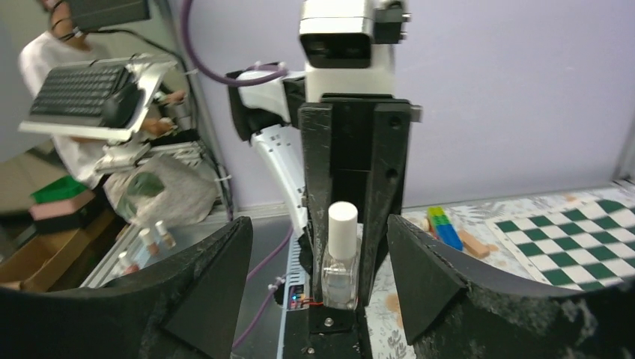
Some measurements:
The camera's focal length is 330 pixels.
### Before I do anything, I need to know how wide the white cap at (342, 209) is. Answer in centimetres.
1.5 cm

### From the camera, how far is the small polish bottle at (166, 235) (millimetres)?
758 mm

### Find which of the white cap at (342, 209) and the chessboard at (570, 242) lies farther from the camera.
the chessboard

